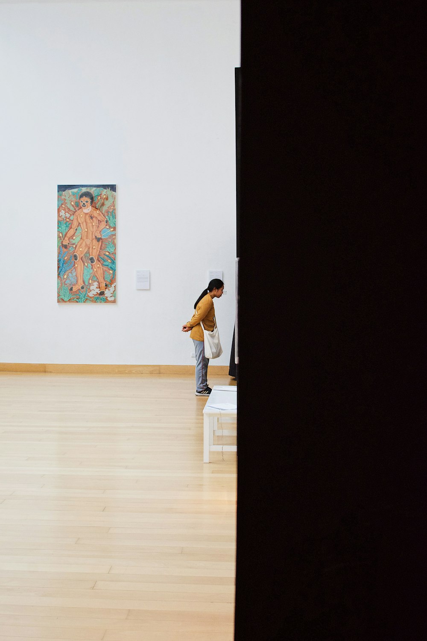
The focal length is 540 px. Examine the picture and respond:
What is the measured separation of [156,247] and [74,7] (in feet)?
13.3

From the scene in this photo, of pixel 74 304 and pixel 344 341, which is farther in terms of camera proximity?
pixel 74 304

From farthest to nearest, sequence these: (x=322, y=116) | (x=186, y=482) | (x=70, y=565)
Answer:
(x=186, y=482) > (x=70, y=565) > (x=322, y=116)

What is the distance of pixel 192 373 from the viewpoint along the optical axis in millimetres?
8711

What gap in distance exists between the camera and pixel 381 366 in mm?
729

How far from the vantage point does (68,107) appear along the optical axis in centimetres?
876

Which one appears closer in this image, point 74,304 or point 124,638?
point 124,638

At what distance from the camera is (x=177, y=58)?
8641mm

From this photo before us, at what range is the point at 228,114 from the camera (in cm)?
859

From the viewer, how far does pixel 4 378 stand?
329 inches

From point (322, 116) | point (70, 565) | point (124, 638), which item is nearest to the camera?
point (322, 116)

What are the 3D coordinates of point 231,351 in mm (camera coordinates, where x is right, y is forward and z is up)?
(274, 8219, -474)

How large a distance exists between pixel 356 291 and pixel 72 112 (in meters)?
9.03

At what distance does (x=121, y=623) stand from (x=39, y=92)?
8.65m

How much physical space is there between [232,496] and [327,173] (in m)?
3.10

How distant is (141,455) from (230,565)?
1.99 m

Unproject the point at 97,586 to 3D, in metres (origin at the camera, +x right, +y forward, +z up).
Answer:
(-0.50, 2.34, -1.15)

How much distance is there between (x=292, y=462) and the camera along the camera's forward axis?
745mm

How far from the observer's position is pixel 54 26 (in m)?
8.76

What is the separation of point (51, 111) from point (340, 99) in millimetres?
9078

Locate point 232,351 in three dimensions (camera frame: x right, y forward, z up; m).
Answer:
(0.28, 8.08, -0.46)

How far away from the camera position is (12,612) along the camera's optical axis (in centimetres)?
215

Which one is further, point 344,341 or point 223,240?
point 223,240
